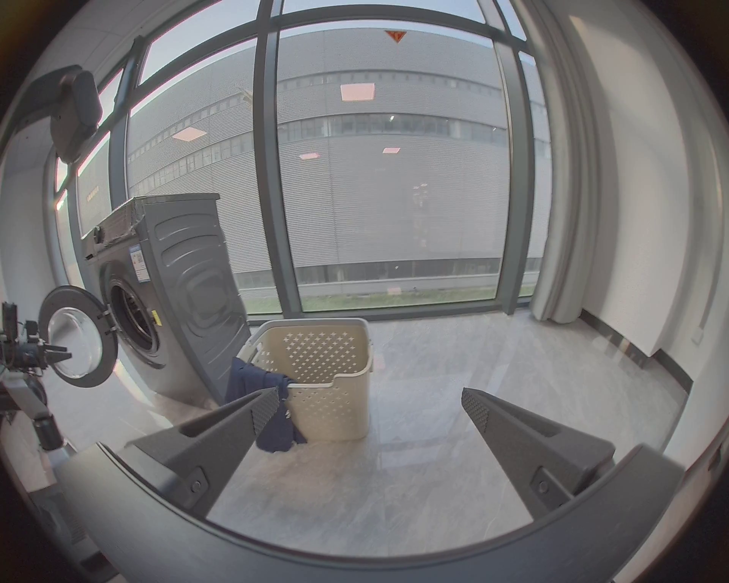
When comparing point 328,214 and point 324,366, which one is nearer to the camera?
point 324,366

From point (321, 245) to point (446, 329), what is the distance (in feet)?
2.989

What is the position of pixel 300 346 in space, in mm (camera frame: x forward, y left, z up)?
(690, 235, -205)

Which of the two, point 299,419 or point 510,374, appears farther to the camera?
point 510,374

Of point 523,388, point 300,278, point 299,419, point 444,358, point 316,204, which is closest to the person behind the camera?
point 299,419

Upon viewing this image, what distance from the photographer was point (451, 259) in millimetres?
1213

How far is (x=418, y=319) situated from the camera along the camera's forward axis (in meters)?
1.270

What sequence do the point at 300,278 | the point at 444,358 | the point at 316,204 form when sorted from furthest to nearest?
the point at 300,278
the point at 316,204
the point at 444,358

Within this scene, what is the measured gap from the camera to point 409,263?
1.219 meters

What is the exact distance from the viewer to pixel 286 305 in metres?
1.138

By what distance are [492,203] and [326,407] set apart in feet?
4.592

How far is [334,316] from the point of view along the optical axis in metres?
1.261

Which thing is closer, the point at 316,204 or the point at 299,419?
the point at 299,419

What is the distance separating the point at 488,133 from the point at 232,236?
5.664 feet

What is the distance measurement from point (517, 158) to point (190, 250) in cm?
172.1

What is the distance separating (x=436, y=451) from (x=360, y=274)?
3.266 feet

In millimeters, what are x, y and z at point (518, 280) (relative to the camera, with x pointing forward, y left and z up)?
(1102, -1022, 67)

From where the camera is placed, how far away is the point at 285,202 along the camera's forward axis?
1.039 m

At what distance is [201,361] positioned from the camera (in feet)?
1.794

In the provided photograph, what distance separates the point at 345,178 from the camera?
3.295ft

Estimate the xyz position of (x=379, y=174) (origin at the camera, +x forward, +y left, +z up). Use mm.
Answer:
(1001, -84, 646)

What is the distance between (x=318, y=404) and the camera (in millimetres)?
466

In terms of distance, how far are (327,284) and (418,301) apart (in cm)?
62.8
